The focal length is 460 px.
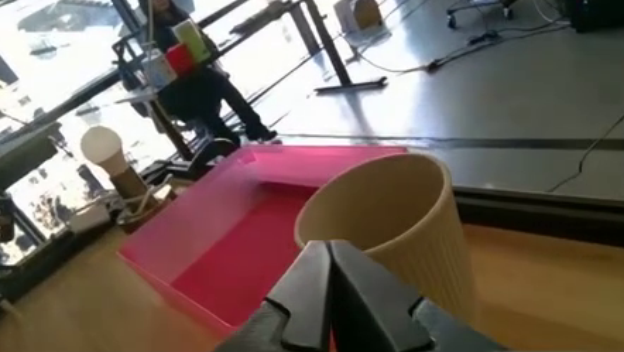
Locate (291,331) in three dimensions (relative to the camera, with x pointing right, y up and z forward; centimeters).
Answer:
(-0.3, -2.1, 6.3)

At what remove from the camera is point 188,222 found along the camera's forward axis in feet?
1.61

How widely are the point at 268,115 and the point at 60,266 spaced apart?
10.241 feet

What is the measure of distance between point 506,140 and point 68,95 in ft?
9.80

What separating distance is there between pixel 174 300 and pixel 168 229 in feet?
0.30

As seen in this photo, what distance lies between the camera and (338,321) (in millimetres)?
87

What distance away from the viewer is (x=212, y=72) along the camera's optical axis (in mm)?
2887

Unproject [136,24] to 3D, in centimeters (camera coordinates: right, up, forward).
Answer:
(-138.3, 118.8, 353.0)

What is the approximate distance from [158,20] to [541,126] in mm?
2130

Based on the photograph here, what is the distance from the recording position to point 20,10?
3.12 m

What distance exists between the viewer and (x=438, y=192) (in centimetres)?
23.5

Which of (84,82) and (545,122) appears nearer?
(545,122)

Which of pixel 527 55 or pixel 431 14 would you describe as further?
pixel 431 14

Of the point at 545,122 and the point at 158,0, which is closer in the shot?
the point at 545,122

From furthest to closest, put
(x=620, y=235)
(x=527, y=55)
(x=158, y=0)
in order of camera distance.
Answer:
1. (x=158, y=0)
2. (x=527, y=55)
3. (x=620, y=235)

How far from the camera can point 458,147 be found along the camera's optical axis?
213.7cm

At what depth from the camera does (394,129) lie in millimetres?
2591

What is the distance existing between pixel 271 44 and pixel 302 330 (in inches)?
165.33

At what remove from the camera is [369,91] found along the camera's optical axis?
3279mm

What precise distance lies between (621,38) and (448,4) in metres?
2.04

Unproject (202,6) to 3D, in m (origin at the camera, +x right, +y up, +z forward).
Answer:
(-0.962, 1.487, 3.973)

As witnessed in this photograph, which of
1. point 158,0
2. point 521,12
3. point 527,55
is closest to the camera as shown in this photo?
point 527,55

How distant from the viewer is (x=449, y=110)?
8.102ft
